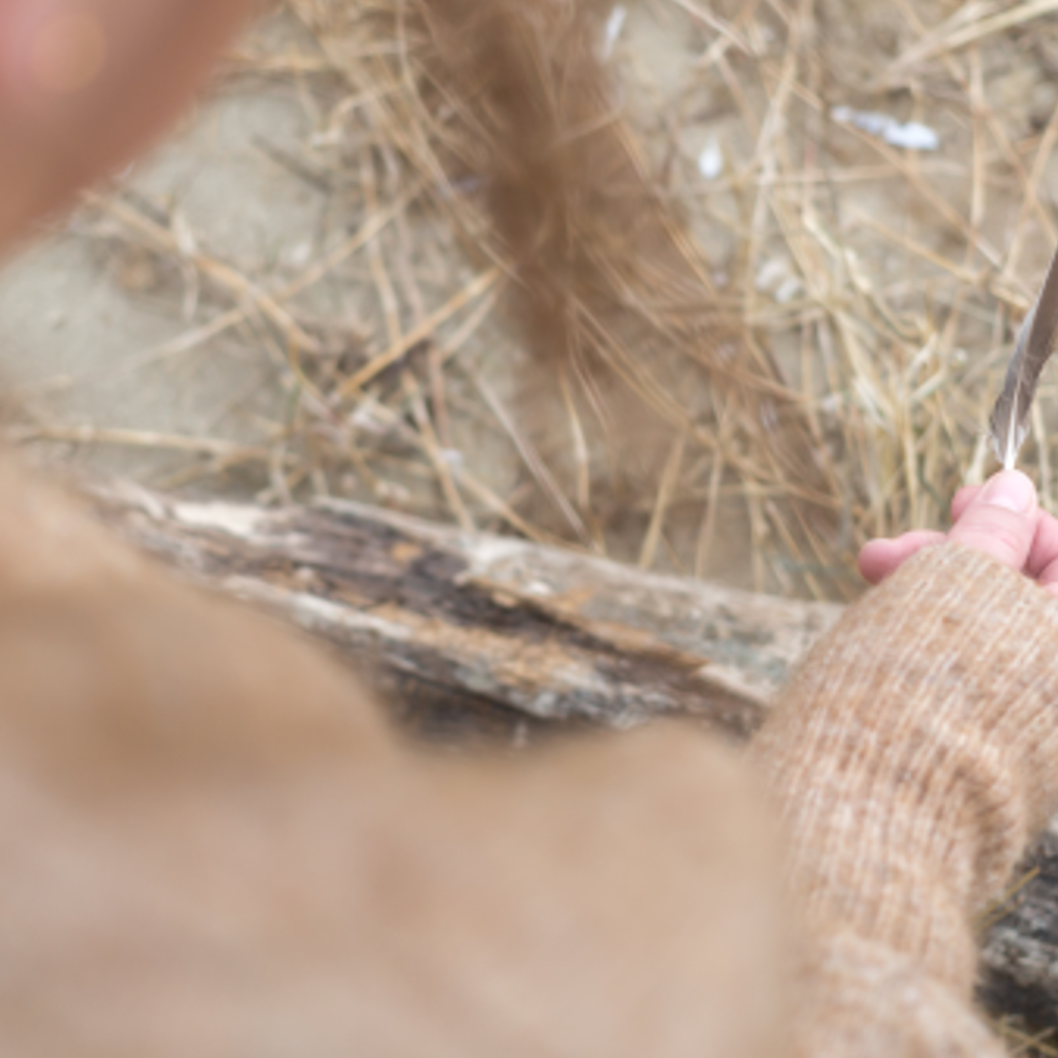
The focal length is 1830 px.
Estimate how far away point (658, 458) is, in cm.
86.1
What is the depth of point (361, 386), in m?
0.883
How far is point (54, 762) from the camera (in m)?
0.290
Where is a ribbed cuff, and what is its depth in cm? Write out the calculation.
Position in the image: (937, 746)
Edges: (831, 928), (1031, 583)
Span in the image = sqrt((1031 - 831)^2 + (928 - 583)^2) = 399 px
Physical span: about 11.8 cm
Depth = focal length * physical span / span in the image = 1830 * 11.8 / 399 = 54.1 cm
